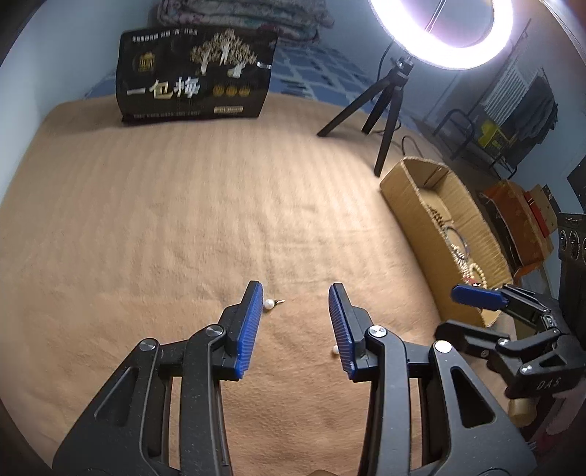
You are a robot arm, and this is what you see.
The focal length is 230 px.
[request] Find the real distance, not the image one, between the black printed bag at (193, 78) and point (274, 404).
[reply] 0.394 m
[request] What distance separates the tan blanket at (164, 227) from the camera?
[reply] 0.199 m
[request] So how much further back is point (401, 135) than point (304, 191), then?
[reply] 0.210 m
